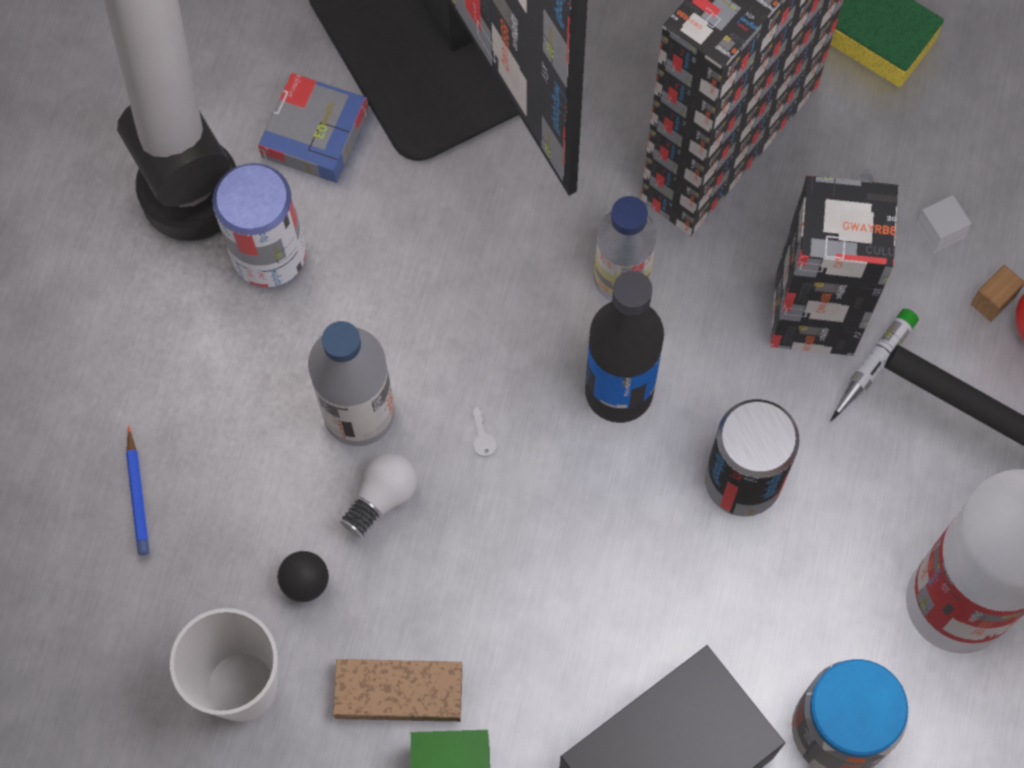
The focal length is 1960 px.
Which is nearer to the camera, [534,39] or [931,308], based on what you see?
[534,39]

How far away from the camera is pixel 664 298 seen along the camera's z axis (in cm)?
173.1

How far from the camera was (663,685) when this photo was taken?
1533 mm

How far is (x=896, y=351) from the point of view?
1579 mm

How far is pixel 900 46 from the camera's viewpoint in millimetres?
1773

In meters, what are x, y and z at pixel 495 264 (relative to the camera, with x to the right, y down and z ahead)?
(-0.015, -0.106, 1.743)

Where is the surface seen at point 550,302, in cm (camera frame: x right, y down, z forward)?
(3.4, -7.2, 173.1)

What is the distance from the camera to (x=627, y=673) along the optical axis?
5.312 feet

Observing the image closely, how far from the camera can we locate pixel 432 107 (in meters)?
1.785

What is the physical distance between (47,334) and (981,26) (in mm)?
898

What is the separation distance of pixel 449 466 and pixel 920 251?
0.463m

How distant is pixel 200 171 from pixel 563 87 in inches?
14.28

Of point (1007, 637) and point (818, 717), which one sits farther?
point (1007, 637)

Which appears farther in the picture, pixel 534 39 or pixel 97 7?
pixel 97 7

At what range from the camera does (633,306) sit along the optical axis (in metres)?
1.480

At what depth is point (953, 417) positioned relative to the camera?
5.551 feet

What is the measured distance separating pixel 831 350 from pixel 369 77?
48.9 cm
